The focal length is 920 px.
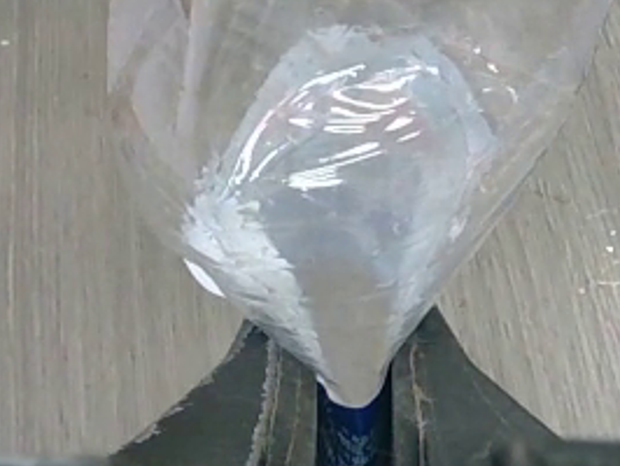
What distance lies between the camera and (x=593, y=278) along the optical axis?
33.2cm

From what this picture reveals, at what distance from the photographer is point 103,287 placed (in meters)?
0.373

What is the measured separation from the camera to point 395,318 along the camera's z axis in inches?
4.03

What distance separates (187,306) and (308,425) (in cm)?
25.7

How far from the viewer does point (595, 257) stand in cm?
33.5

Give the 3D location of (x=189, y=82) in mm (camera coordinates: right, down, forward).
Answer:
(-13, -16, 100)

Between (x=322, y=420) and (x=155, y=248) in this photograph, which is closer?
(x=322, y=420)

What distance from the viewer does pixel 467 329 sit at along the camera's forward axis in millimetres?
335

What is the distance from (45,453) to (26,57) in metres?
0.185

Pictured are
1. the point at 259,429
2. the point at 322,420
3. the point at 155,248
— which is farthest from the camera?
the point at 155,248

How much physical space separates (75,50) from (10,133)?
49mm

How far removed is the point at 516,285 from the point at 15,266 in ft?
0.669

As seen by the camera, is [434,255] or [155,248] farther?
[155,248]

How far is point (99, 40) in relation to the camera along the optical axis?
425 millimetres

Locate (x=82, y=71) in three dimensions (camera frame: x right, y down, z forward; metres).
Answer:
(-0.103, -0.074, 0.420)

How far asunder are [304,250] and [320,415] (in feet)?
0.092

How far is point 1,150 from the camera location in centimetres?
41.1

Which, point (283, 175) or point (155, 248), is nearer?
point (283, 175)

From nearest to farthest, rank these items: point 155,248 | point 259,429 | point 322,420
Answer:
point 259,429, point 322,420, point 155,248

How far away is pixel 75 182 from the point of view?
0.396 m

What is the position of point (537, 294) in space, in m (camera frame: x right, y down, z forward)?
(0.084, 0.023, 0.334)

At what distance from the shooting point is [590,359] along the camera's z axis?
32.1 centimetres

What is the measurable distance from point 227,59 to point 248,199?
15 millimetres
